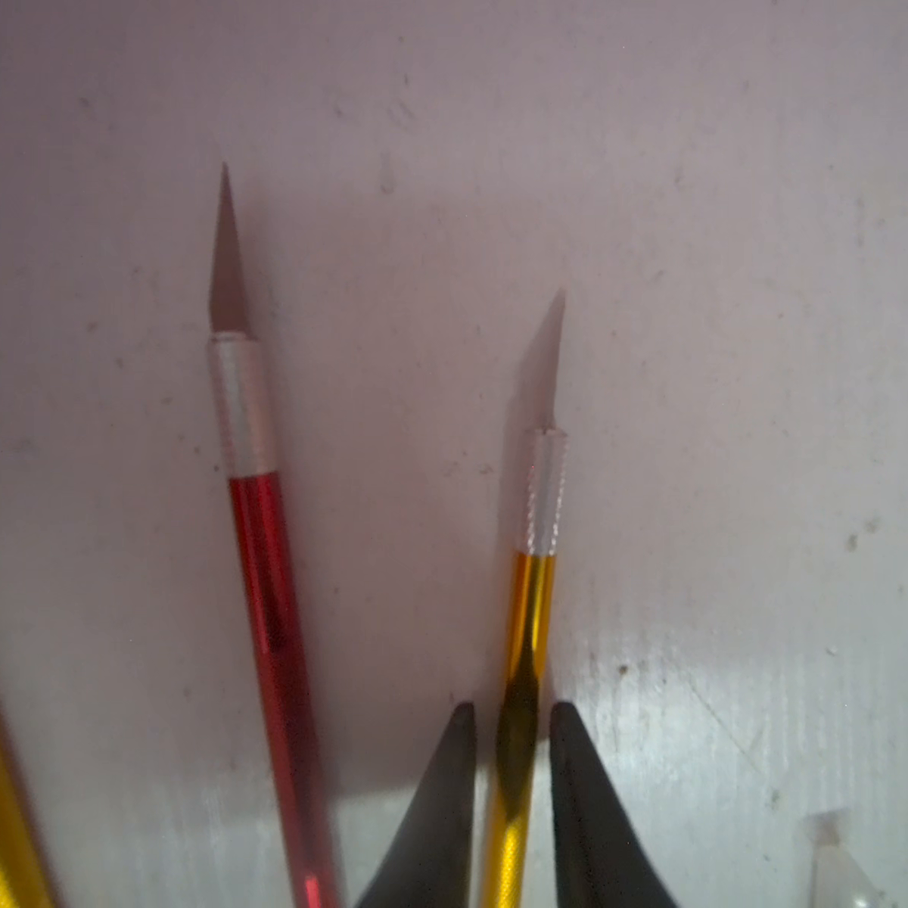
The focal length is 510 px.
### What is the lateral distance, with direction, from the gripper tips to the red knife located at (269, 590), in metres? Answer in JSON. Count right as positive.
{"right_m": -0.040}

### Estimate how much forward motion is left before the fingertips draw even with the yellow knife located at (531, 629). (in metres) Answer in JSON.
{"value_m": 0.007}

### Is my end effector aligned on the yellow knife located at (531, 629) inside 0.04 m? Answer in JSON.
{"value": true}

